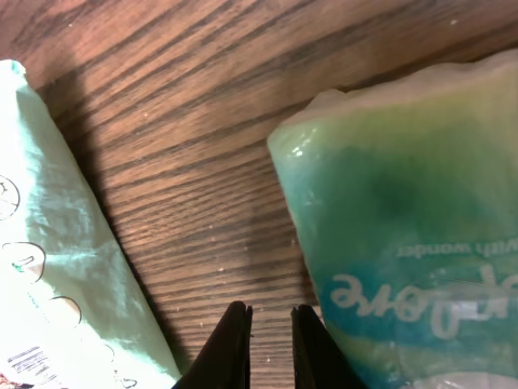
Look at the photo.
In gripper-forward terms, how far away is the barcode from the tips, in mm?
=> 19 mm
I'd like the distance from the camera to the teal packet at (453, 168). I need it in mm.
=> 52 mm
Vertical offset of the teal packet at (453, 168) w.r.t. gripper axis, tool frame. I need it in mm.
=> 53 mm up
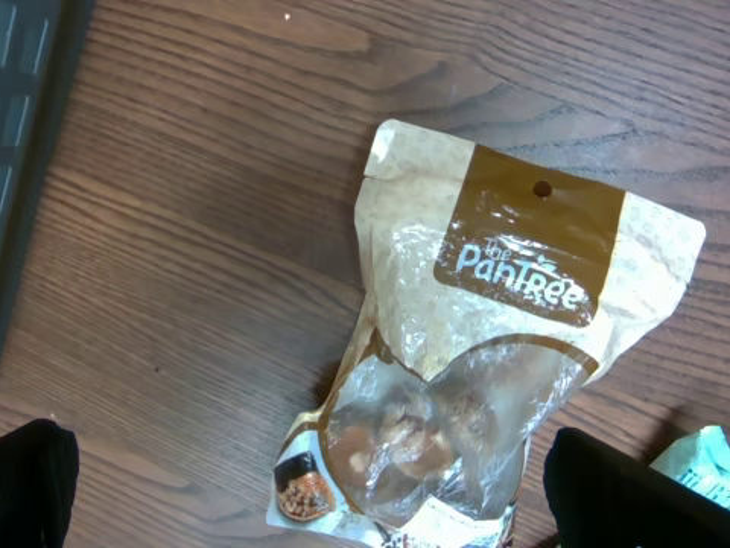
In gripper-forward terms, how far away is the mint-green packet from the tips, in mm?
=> 94 mm
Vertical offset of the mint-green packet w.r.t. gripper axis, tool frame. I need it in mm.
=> 104 mm down
